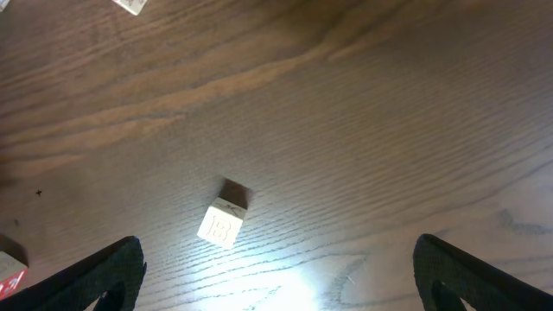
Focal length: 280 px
Does the block at x=221, y=224 fit in 43 millimetres of space side to side?
(A) No (B) Yes
B
In this picture, how far from the camera is the cube at x=14, y=272?
(A) 262 millimetres (B) 527 millimetres
A
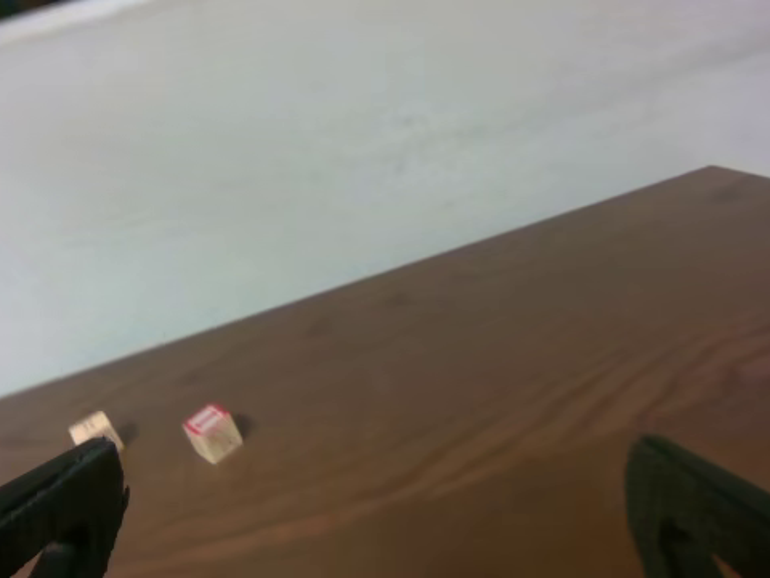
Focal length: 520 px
In this picture, how far from the camera is the block at x=212, y=431?
(A) 402 millimetres (B) 832 millimetres
A
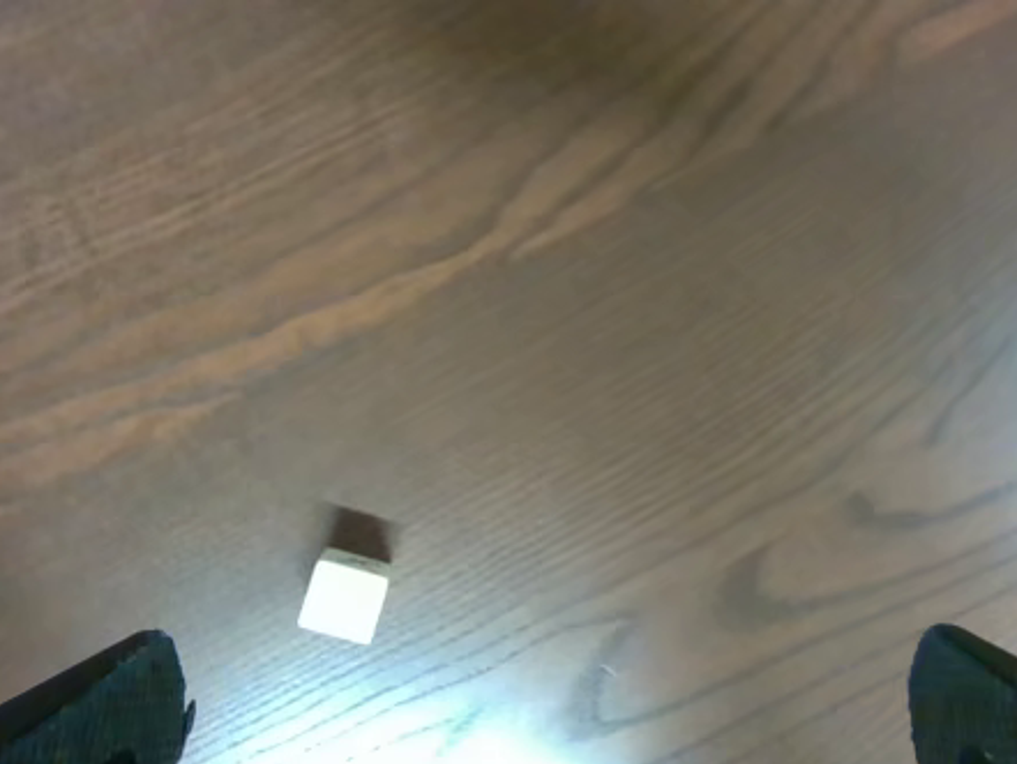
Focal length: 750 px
In this picture, how far from the camera is the block at x=344, y=589?
(A) 213 millimetres (B) 314 millimetres (C) 145 millimetres (D) 98 millimetres
B
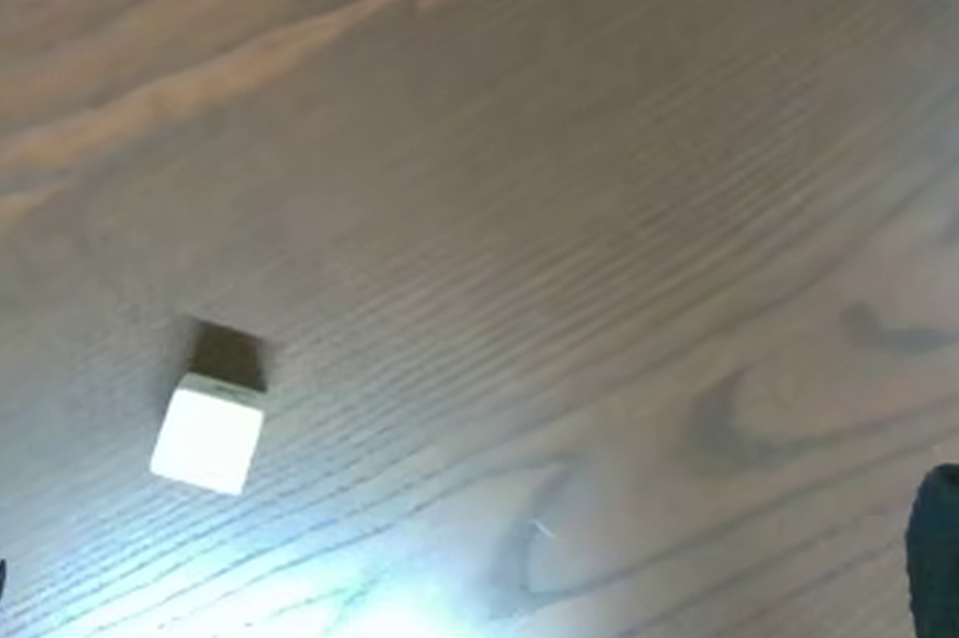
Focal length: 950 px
In this picture, how far from the camera is the white block at x=214, y=418?
(A) 178 millimetres (B) 101 millimetres (C) 316 millimetres
C
